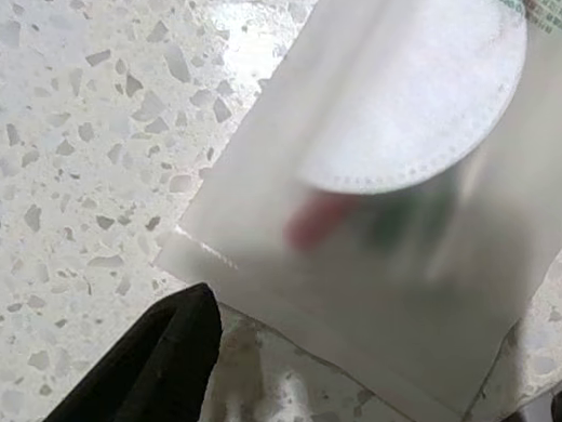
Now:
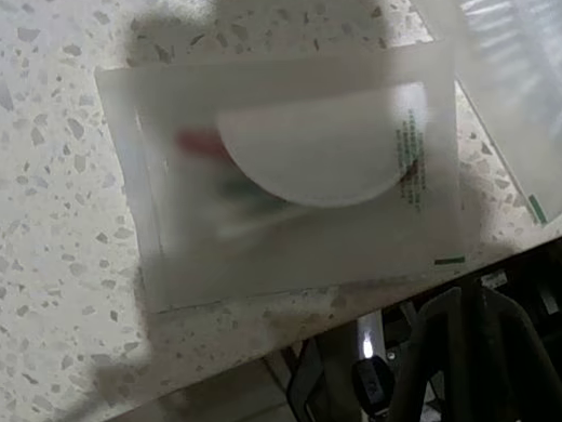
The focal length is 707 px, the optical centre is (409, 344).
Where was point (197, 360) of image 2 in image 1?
[457, 408]
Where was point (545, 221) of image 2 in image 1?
out of view
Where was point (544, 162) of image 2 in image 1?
out of view
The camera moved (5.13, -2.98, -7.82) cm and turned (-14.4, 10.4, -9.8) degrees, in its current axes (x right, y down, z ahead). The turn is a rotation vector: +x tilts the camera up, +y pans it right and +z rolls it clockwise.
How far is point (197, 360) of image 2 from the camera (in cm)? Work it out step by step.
In image 1: (457, 408)
Lens distortion: small
Corrected for the turn = (457, 408) rotated by (14.4, -10.4, 9.8) degrees = (332, 226)
Disparity in x = 332 - 197 = 135 px
Pixels from centre = 332 - 409 = -77 px
Depth = (focal length * move right - pixels from centre * move ahead) / disparity = (707 * 5.13 - (-77) * (-7.82)) / 135 = (3626.91 - 602.14) / 135 = 3024.77 / 135 = 22.4 cm
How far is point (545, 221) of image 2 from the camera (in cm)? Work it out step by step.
In image 1: out of view, so can't triangulate
Estimated depth ~ 22.3 cm
